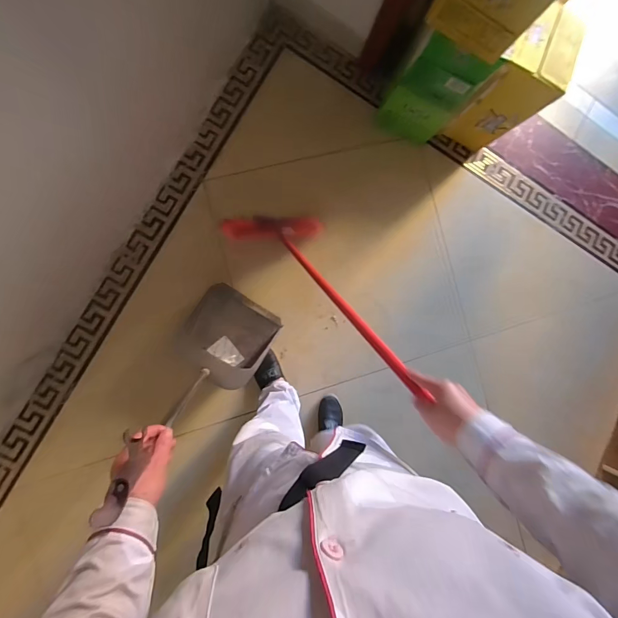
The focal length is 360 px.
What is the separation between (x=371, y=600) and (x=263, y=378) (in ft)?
3.306

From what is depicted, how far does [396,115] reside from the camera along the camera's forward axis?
1209 mm

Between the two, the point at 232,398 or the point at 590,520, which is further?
the point at 232,398

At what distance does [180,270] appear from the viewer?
1.269m

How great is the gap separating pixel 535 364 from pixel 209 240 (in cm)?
133.6

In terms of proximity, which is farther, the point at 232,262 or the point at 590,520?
the point at 232,262

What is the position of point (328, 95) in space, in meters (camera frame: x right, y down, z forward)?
(0.074, -0.796, 1.316)

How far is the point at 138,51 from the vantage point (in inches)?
45.14

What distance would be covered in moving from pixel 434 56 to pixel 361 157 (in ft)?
1.604

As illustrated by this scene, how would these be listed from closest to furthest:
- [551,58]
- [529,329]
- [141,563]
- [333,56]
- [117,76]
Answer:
[141,563], [551,58], [117,76], [333,56], [529,329]

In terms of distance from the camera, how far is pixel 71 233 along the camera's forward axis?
3.731 feet

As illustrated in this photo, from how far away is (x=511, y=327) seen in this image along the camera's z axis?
4.629 ft

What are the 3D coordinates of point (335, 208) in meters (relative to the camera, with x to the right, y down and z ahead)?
(0.113, -0.420, 1.480)

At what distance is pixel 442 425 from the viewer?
0.454m

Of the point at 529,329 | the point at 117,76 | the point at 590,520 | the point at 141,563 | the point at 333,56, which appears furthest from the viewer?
the point at 529,329

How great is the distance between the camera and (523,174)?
1360mm

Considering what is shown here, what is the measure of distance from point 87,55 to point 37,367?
95.1 centimetres

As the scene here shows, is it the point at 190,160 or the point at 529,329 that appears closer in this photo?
the point at 190,160

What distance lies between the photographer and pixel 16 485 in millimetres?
1188

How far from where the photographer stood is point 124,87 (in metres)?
1.158

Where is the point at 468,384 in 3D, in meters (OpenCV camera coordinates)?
(0.606, 0.281, 1.358)

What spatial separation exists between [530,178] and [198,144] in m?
1.252

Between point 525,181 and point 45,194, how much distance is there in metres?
1.641
